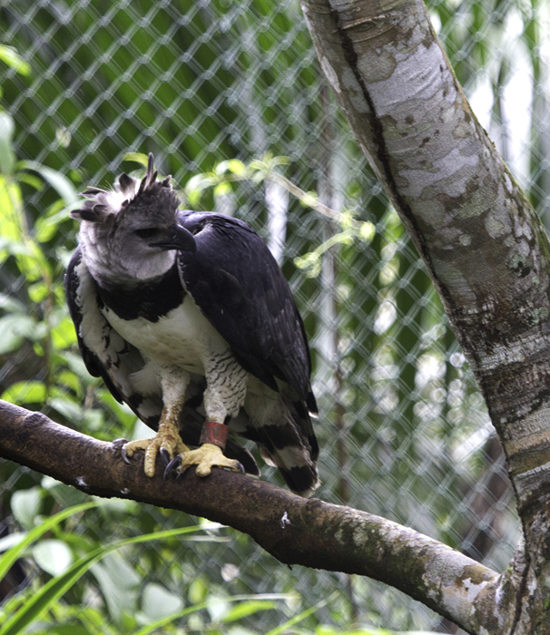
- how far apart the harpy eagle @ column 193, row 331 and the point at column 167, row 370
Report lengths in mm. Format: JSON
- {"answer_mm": 156}
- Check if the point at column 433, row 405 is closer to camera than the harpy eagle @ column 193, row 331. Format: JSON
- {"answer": false}
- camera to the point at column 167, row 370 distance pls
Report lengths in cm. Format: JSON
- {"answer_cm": 207.9}
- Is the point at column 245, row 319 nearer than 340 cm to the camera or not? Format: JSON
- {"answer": true}
